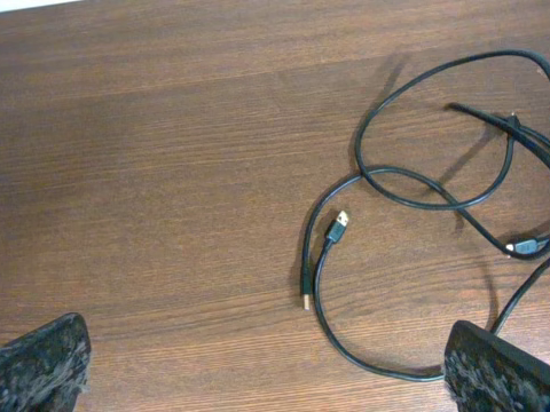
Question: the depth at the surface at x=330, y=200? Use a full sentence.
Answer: The estimated depth of the surface at x=330, y=200 from the camera is 378 millimeters.

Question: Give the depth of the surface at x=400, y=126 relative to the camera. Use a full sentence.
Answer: The depth of the surface at x=400, y=126 is 397 millimeters.

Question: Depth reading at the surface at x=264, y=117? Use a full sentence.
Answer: The surface at x=264, y=117 appears at a camera distance of 410 millimeters.

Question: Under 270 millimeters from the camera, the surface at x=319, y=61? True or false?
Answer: false

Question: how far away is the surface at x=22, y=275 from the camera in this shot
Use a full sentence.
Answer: The image puts the surface at x=22, y=275 at a depth of 373 millimeters.

